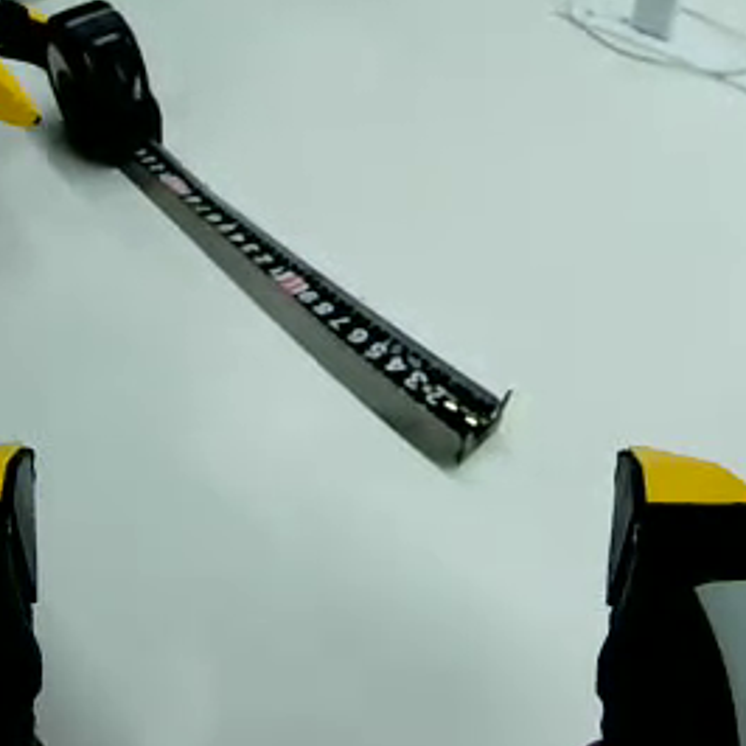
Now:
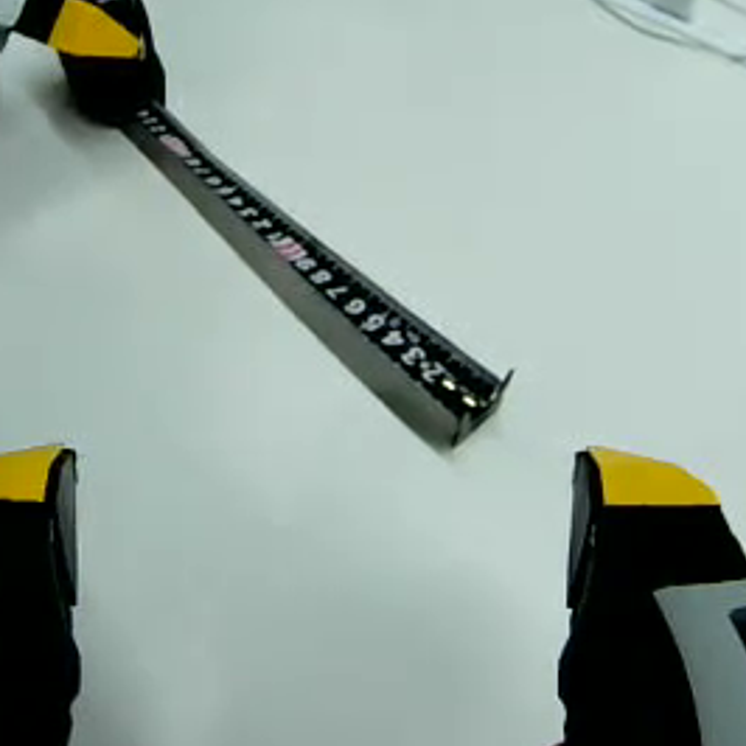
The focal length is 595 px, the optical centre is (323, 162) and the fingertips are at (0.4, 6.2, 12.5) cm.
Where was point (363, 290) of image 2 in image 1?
[364, 320]
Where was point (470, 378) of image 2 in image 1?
[471, 399]
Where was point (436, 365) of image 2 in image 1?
[438, 388]
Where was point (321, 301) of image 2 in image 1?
[324, 331]
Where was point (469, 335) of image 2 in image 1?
[467, 357]
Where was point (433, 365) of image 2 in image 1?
[435, 388]
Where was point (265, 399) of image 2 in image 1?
[273, 425]
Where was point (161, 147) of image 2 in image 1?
[160, 185]
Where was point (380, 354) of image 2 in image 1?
[383, 379]
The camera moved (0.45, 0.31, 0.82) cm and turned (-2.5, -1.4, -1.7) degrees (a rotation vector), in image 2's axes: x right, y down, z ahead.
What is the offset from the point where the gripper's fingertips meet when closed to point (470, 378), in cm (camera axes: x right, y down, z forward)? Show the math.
Match in image 1: (471, 399)
Lens distortion: too large to triangulate
Depth by eye ≈ 18.2 cm
Right of the camera ≈ 4.8 cm
Down from the camera ≈ 7.1 cm
Offset = (right, down, depth) - fingertips = (4.8, 7.1, 18.2) - (0.4, 6.2, 12.5) = (4.4, 0.9, 5.7) cm
Between the fingers? no
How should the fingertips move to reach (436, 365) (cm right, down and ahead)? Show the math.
Match in image 1: (438, 388)
Lens distortion: too large to triangulate
Depth by eye ≈ 18.8 cm
Right of the camera ≈ 3.7 cm
Down from the camera ≈ 6.8 cm
Offset = (right, down, depth) - fingertips = (3.7, 6.8, 18.8) - (0.4, 6.2, 12.5) = (3.3, 0.6, 6.3) cm
Between the fingers? no
